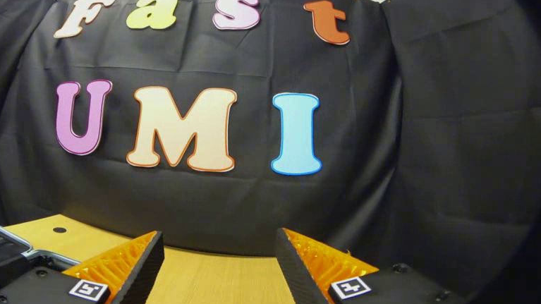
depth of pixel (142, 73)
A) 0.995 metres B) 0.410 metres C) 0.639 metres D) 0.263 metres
C)
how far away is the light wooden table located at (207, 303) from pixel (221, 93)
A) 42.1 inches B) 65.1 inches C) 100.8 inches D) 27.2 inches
D)
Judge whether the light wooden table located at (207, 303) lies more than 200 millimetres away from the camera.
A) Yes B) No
A)
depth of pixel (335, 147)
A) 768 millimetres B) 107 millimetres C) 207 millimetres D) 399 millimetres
A)
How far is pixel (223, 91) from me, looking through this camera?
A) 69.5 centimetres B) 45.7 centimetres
A)
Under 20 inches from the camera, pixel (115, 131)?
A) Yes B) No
B)
